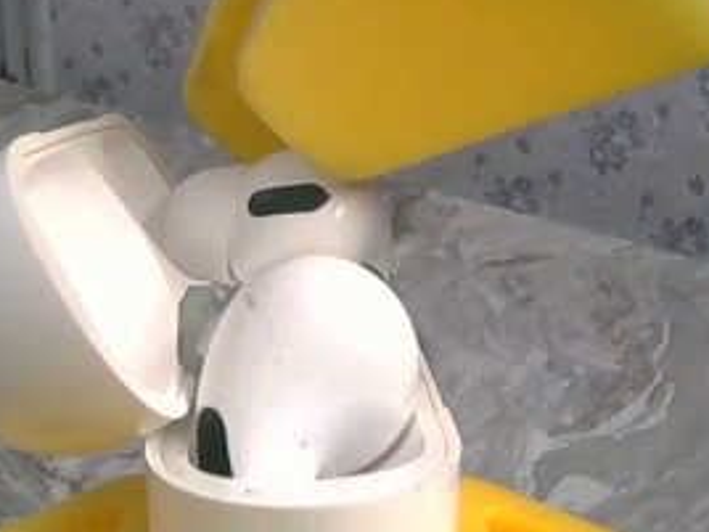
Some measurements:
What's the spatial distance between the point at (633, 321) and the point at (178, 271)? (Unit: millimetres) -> Approx. 527mm.
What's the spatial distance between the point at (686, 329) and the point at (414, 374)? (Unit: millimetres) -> Approx. 538mm.
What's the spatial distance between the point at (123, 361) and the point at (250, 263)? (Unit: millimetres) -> Approx. 20mm.
